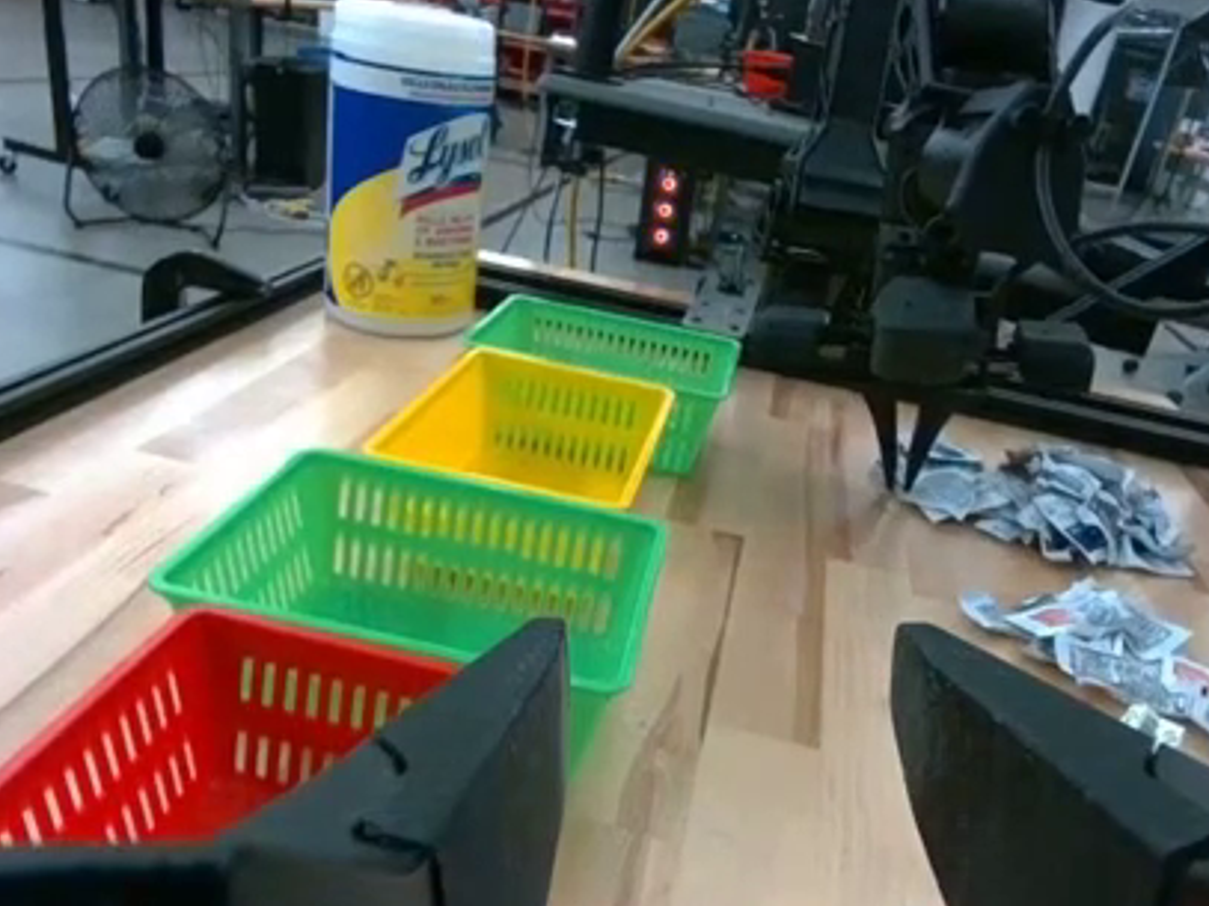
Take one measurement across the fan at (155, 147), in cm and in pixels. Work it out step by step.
Actual span ≈ 50.0 cm
Endpoints: (75, 147), (227, 147)
Span in pixels = 227 - 75 = 152 px
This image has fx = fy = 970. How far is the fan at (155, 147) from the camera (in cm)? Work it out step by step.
Distance from the camera = focal length · actual span / span in pixels = 970 · 50.0 / 152 = 319.1 cm
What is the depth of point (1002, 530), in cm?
46.9
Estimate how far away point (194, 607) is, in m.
0.271
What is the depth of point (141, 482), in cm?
41.0
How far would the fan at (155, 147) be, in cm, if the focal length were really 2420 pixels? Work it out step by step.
Distance from the camera = focal length · actual span / span in pixels = 2420 · 50.0 / 152 = 796.1 cm
